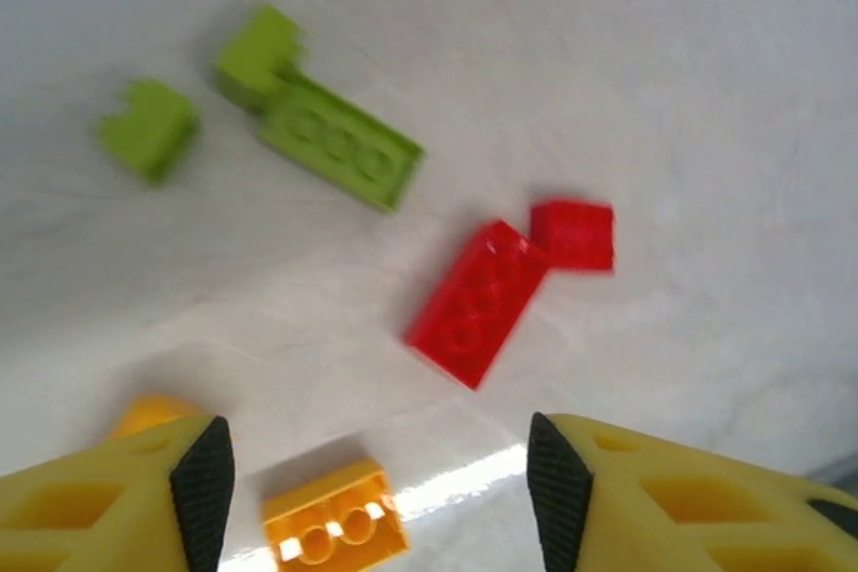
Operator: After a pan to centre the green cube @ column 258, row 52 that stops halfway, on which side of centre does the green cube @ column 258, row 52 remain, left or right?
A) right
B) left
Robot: B)
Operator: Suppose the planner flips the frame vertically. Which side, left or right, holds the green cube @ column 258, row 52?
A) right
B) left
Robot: B)
